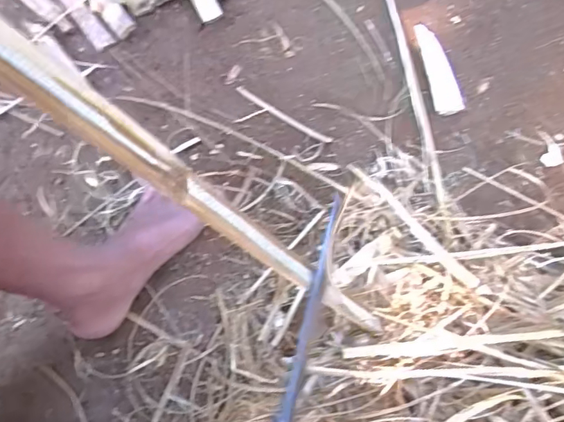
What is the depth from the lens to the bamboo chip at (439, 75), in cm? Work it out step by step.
Edge pixels: (422, 24), (449, 115)
True size across the line of sight ≈ 14.9 cm
Size in pixels = sqrt((449 - 422)^2 + (115 - 24)^2) = 95 px
Focal length ≈ 490 px
Distance from the camera = focal length * true size / size in pixels = 490 * 14.9 / 95 = 76.9 cm
